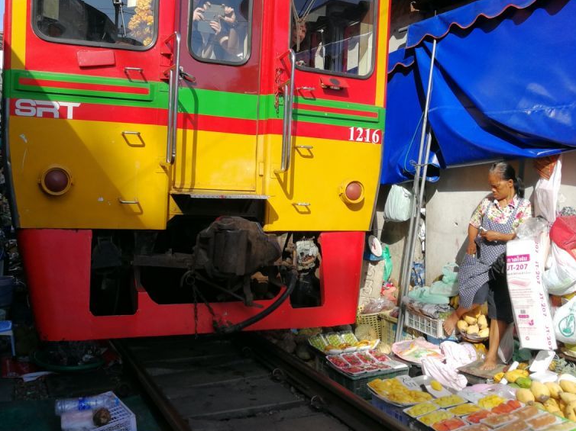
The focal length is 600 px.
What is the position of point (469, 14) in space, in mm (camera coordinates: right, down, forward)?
(1785, -1977, 5818)

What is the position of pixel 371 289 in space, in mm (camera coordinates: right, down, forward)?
(1012, 894, 7244)

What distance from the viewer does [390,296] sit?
22.7 feet

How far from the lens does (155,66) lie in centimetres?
413

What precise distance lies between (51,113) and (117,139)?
0.45 m

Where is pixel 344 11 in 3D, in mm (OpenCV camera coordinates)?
(450, -1635, 4731)

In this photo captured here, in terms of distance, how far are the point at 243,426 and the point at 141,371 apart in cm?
103

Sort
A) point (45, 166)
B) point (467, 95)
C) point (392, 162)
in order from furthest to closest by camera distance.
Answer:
point (392, 162), point (467, 95), point (45, 166)

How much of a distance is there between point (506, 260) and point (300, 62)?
228 centimetres

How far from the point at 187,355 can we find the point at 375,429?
2002 millimetres

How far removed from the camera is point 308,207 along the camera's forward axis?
180 inches

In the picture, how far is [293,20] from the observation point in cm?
450

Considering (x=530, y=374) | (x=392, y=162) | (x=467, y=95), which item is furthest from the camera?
(x=392, y=162)

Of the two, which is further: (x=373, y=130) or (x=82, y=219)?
(x=373, y=130)

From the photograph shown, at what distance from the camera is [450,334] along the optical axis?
542 centimetres

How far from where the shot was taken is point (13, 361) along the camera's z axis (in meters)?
4.84

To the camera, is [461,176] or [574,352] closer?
[574,352]

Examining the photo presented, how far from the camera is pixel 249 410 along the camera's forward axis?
377 centimetres

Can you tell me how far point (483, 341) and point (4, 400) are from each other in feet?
12.8

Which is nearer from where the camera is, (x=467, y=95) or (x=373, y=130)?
(x=373, y=130)

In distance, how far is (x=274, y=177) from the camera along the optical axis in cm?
443

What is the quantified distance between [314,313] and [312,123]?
148cm

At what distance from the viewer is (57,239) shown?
13.0 ft
